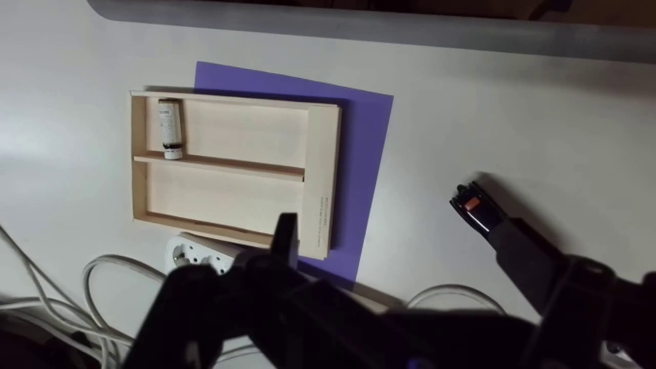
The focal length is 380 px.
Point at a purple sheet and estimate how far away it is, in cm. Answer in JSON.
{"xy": [367, 168], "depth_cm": 45.0}
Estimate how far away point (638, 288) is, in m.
0.113
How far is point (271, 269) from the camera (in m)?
0.112
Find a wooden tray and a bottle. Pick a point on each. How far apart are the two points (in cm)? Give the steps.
Wooden tray: pixel (322, 154), depth ~ 43.5 cm
Bottle: pixel (170, 125), depth ~ 48.5 cm
Gap across the image ~ 20.1 cm
Depth gap = 48.5 - 43.5 = 5.0 cm
Total distance = sqrt(gap across the image**2 + depth gap**2) = sqrt(20.1**2 + 5.0**2) = 20.7 cm
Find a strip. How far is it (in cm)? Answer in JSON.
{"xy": [197, 254], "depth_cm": 51.0}
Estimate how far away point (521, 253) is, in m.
0.143
